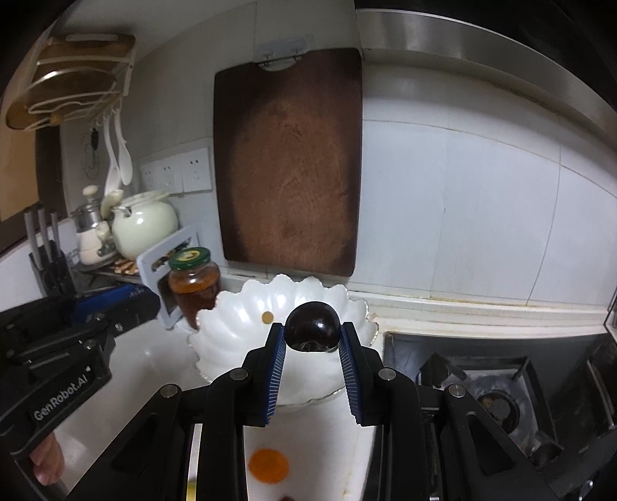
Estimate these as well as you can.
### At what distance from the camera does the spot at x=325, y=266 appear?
0.420 m.

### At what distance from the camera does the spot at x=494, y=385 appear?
0.221 m.

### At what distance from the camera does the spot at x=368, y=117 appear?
0.319 m.

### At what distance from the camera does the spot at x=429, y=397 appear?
0.063 m.

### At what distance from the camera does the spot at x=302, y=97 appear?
0.306 m.

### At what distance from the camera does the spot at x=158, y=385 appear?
0.294 m.

